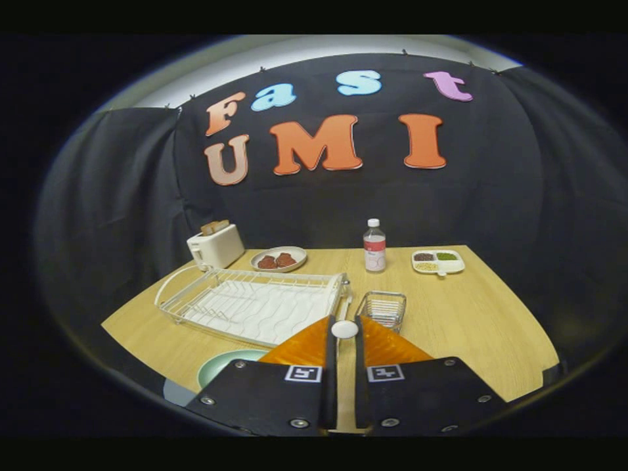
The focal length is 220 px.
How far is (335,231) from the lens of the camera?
820 millimetres

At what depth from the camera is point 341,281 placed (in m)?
0.404

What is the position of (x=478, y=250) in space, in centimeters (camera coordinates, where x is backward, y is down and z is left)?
(-65.0, 6.0, -62.7)

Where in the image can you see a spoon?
(344, 329)

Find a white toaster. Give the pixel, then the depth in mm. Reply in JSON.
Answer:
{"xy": [216, 245], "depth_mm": 704}

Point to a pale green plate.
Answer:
[220, 366]

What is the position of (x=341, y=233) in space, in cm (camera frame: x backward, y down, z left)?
(-81.5, -0.9, -10.6)

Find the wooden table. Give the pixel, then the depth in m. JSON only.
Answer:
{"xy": [477, 314], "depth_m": 0.312}

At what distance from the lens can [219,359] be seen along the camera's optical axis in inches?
11.22

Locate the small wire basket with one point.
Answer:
(382, 308)

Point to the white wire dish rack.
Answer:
[254, 303]

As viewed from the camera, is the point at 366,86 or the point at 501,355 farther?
the point at 366,86

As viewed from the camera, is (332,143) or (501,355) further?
(332,143)

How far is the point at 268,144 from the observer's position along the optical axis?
789mm

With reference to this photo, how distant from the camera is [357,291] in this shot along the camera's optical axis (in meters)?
0.505

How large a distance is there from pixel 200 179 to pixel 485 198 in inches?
50.02

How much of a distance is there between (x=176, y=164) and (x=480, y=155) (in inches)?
56.85

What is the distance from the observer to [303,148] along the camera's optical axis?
2.469 ft

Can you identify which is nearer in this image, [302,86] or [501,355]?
[501,355]

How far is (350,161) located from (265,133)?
1.246 feet

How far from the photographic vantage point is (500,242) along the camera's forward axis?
60.5 centimetres

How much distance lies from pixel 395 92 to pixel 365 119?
0.579 ft

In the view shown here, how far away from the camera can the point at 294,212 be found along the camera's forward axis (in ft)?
2.776
